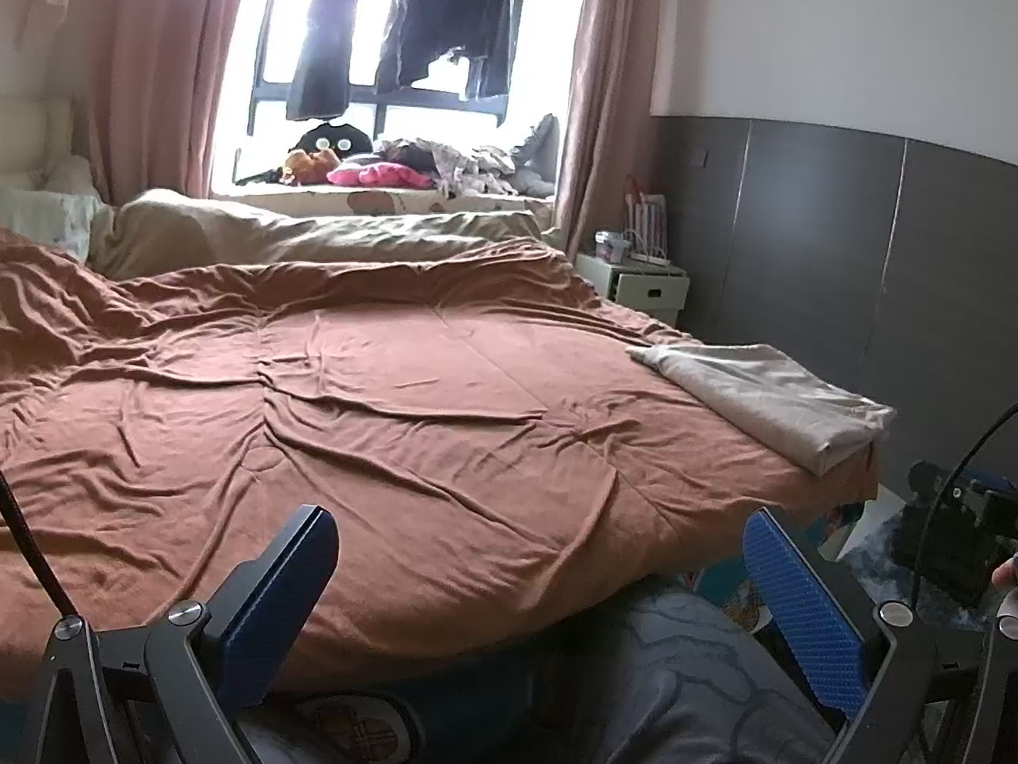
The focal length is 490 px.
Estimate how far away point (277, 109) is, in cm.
212.0
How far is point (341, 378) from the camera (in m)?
0.68
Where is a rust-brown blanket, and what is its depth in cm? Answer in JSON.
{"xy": [504, 471], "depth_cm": 52.6}
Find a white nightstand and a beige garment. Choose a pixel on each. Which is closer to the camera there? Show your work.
White nightstand: pixel (653, 289), depth: about 195.4 cm
Beige garment: pixel (817, 425), depth: about 61.9 cm
Depths: 61.9 < 195.4
Answer: beige garment
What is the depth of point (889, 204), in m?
1.26
